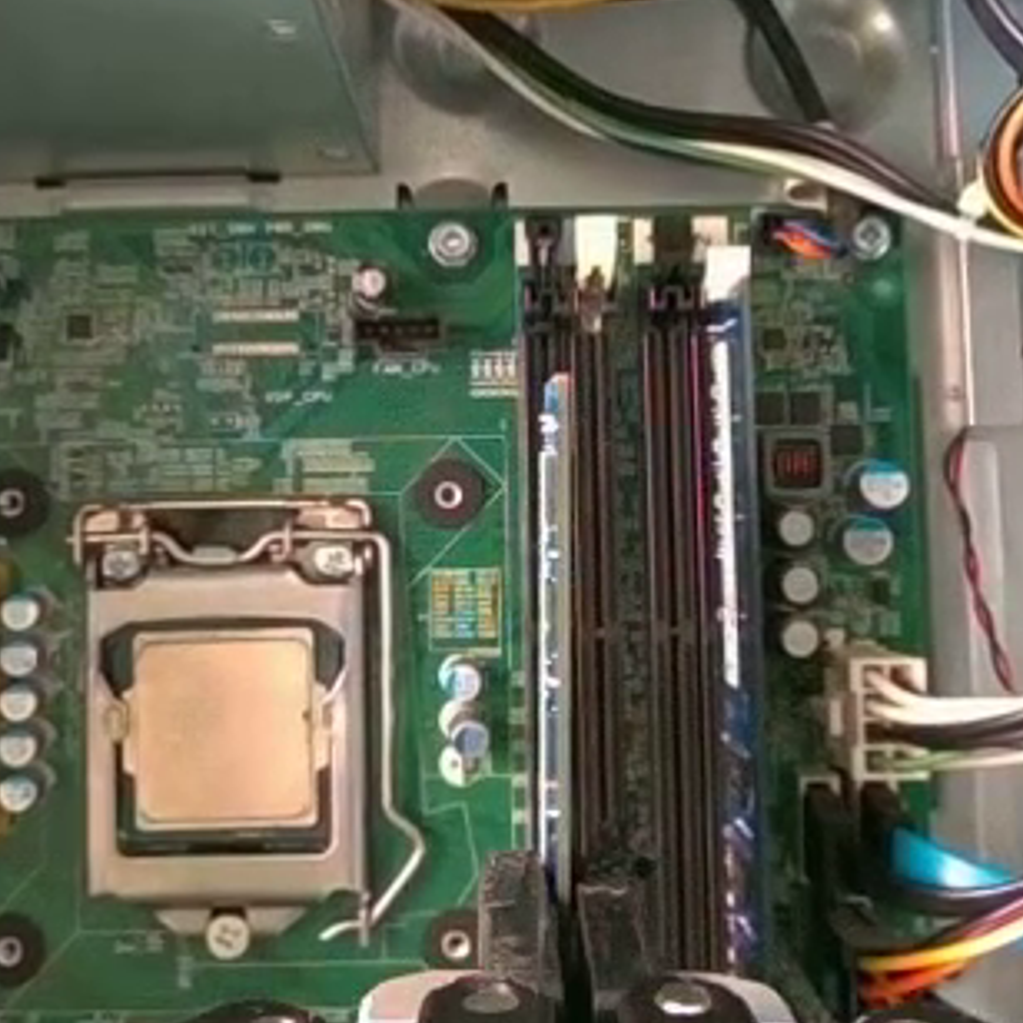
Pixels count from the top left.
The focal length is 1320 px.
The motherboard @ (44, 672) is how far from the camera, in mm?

about 223 mm

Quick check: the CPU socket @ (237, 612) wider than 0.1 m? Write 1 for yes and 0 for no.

0

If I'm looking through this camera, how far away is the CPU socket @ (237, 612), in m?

about 0.221 m

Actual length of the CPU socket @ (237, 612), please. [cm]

about 6.9 cm

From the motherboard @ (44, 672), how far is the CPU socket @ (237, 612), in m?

about 0.035 m

